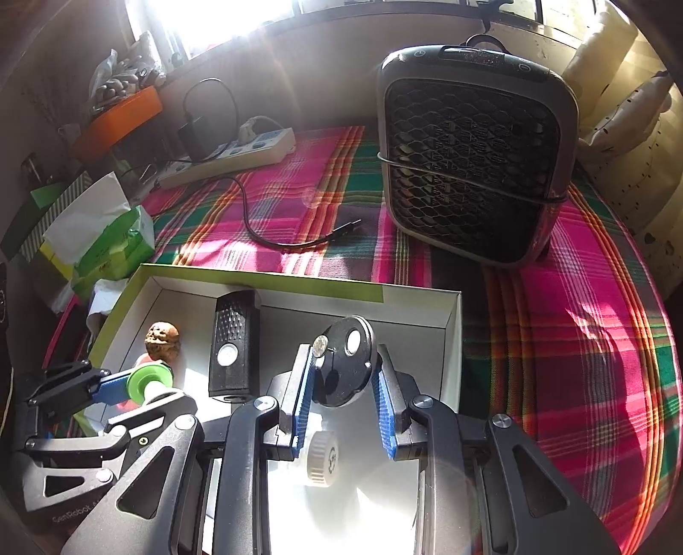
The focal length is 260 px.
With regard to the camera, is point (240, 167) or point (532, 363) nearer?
point (532, 363)

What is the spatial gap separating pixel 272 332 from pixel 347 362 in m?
0.067

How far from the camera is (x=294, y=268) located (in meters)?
0.187

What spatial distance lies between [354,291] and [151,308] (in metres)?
0.187

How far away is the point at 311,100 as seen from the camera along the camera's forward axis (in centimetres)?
38.4

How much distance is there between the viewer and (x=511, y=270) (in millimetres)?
155

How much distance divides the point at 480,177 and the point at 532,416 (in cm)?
13.0

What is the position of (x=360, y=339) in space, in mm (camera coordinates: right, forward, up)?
(9, 107, -22)

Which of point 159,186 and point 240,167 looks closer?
point 240,167

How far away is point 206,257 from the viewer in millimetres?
214

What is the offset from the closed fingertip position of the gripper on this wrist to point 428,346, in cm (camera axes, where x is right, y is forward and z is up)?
(4.7, 0.5, 0.4)

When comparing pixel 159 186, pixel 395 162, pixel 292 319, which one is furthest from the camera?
pixel 159 186

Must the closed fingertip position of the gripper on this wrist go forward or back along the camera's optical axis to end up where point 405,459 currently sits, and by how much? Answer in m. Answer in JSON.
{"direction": "back", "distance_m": 0.063}

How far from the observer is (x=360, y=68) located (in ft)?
1.057

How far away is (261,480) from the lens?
2.02 inches

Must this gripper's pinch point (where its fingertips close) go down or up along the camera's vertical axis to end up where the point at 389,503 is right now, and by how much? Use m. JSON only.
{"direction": "down", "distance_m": 0.064}

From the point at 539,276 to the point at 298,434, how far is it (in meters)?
0.180

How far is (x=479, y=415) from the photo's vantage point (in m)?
0.108

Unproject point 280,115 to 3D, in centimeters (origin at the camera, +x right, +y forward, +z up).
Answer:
(-11.1, 41.4, 32.4)

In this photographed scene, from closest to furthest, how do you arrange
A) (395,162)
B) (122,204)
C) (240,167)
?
(395,162) → (122,204) → (240,167)

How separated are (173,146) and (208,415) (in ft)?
2.088

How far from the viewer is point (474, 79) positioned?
0.078 m

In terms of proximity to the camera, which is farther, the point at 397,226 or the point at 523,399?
the point at 397,226

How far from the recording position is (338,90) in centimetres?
36.1

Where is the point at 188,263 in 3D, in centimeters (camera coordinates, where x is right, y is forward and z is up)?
(-14.0, 21.6, 2.1)

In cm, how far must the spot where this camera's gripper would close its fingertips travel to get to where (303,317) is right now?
4.1

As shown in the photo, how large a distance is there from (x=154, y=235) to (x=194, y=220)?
72mm
